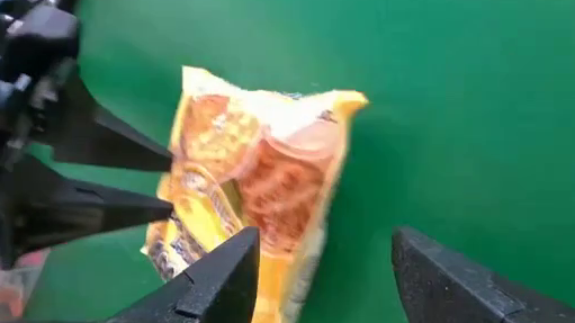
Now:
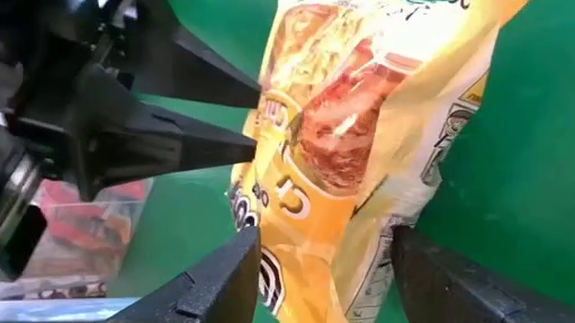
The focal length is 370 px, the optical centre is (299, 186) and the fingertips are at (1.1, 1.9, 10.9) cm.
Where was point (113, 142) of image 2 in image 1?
[38, 212]
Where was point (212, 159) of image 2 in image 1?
[131, 220]
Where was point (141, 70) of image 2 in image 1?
[58, 142]
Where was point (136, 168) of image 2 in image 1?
[58, 234]
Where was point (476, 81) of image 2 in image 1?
[340, 164]
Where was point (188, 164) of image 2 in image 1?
[108, 227]
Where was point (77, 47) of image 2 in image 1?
[0, 133]
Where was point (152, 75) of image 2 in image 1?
[67, 146]
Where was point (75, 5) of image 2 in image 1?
[2, 98]
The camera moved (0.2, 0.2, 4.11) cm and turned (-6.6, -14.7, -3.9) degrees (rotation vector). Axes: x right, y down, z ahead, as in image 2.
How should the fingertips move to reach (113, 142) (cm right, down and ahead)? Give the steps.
Match in image 1: (38, 212)
Lens distortion: small
Without the rotation = (38, 212) rotated by (6.6, 14.7, 3.9) degrees = (161, 156)
Shift in x = 161 - 113 = 48 px
Pixels from centre = 161 - 299 = -138 px
Depth = (focal length · move right - pixels from centre · move ahead) / shift = (370 · 0.2 - (-138) · 4.11) / 48 = (74 - (-567.18)) / 48 = 641.18 / 48 = 13.4 cm
Right of the camera = (x - centre x) · depth / focal length = (113 - 299) · 13.4 / 370 = -6.7 cm
Down from the camera = (y - centre y) · depth / focal length = (142 - 186) · 13.4 / 370 = -1.6 cm
Offset = (right, down, depth) - fingertips = (-6.7, -1.6, 13.4) - (1.1, 1.9, 10.9) = (-7.8, -3.5, 2.5) cm
Would the fingertips close on that exact spot? no
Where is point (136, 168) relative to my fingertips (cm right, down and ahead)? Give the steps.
Match in image 1: (58, 234)
Lens distortion: small
Without the rotation = (58, 234) rotated by (6.6, 14.7, 3.9) degrees = (176, 176)
Shift in x = 176 - 136 = 40 px
Pixels from centre = 176 - 299 = -123 px
Depth = (focal length · move right - pixels from centre · move ahead) / shift = (370 · 0.2 - (-123) · 4.11) / 40 = (74 - (-505.53)) / 40 = 579.53 / 40 = 14.5 cm
Right of the camera = (x - centre x) · depth / focal length = (136 - 299) · 14.5 / 370 = -6.4 cm
Down from the camera = (y - centre y) · depth / focal length = (168 - 186) · 14.5 / 370 = -0.7 cm
Offset = (right, down, depth) - fingertips = (-6.4, -0.7, 14.5) - (1.1, 1.9, 10.9) = (-7.5, -2.6, 3.6) cm
Would the fingertips close on that exact spot? no
